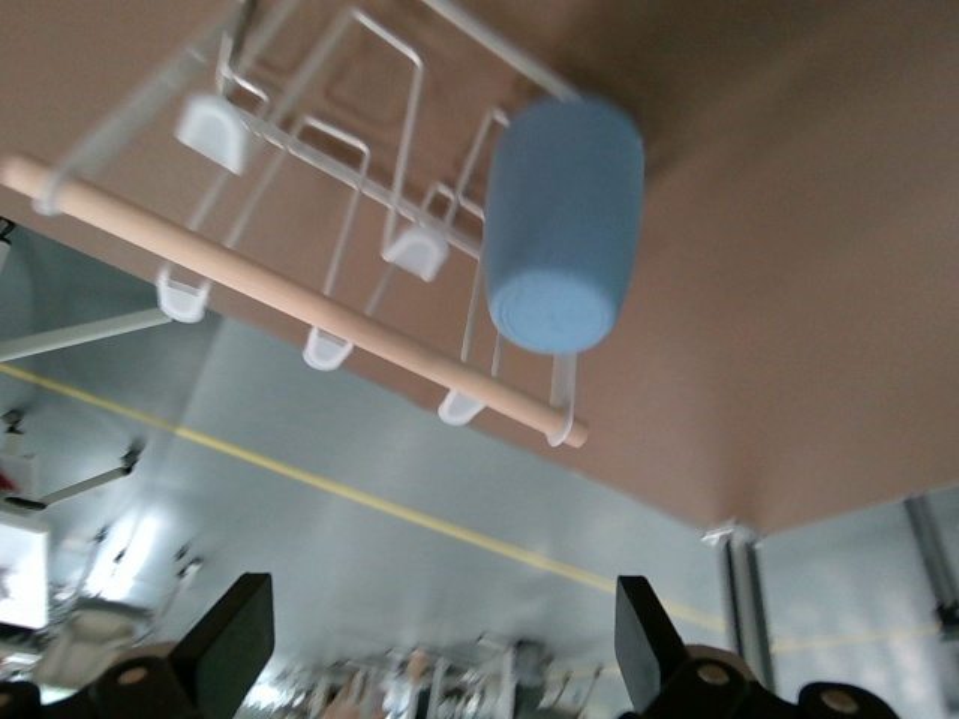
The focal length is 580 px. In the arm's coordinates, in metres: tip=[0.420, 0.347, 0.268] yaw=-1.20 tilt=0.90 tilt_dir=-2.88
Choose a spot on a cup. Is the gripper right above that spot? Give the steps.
Cup: pixel (562, 223)
Going straight down, the gripper lands at: (520, 126)
Gap right in the picture: about 0.025 m
Gap up in the picture: about 0.000 m
Picture right, in the arm's axes = (cos(yaw), sin(yaw)) = (cos(-1.20), sin(-1.20)) = (0.362, -0.932)
Picture up, in the arm's axes = (-sin(yaw), cos(yaw)) = (0.932, 0.362)
Move = gap right * picture right + gap up * picture up = 0.025 * (0.362, -0.932) + 0.000 * (0.932, 0.362) = (0.009, -0.023) m
New position = tip + move = (0.420, 0.347) + (0.009, -0.023) = (0.429, 0.324) m
Length of the move = sqrt(0.009^2 + (-0.023)^2) = 0.025 m
Lined up (within 0.02 m)? 0.025 >= 0.02, so no
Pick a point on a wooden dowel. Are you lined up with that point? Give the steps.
Wooden dowel: pixel (285, 285)
Going straight down, the gripper lands at: (520, 126)
Gap right in the picture: about -0.083 m
Gap up in the picture: about 0.000 m
Picture right, in the arm's axes = (cos(yaw), sin(yaw)) = (cos(-1.20), sin(-1.20)) = (0.362, -0.932)
Picture up, in the arm's axes = (-sin(yaw), cos(yaw)) = (0.932, 0.362)
Move = gap right * picture right + gap up * picture up = -0.083 * (0.362, -0.932) + 0.000 * (0.932, 0.362) = (-0.030, 0.077) m
New position = tip + move = (0.420, 0.347) + (-0.030, 0.077) = (0.390, 0.424) m
Length of the move = sqrt((-0.030)^2 + 0.077^2) = 0.083 m
Lined up (within 0.02 m)? 0.083 >= 0.02, so no
